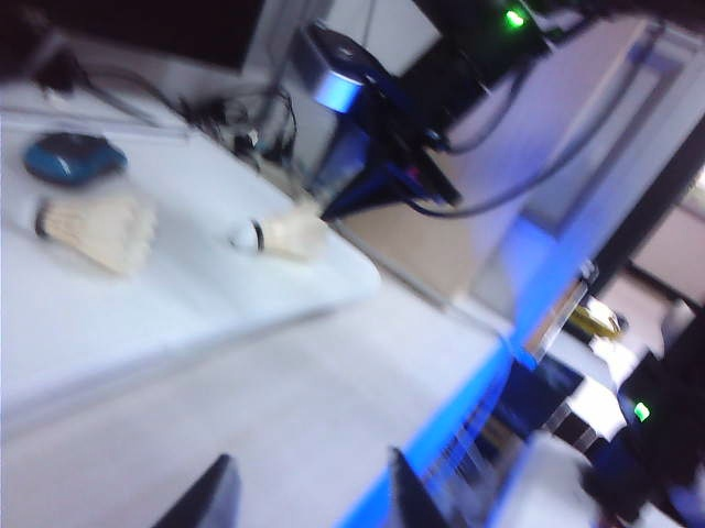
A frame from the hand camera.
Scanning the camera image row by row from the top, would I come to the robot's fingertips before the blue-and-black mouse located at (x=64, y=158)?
No.
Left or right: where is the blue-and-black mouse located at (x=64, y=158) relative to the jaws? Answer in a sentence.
In the photo, the blue-and-black mouse located at (x=64, y=158) is found to the left of the gripper.
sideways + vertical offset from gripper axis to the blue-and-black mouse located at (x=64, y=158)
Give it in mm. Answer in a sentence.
In the gripper's own frame, pointing the fingers straight at the blue-and-black mouse located at (x=64, y=158) calls for a shift of 234 mm left and 42 mm down.
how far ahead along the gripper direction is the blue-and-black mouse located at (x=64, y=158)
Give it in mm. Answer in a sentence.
In the gripper's forward direction, the gap from the tips to the blue-and-black mouse located at (x=64, y=158) measures 330 mm.
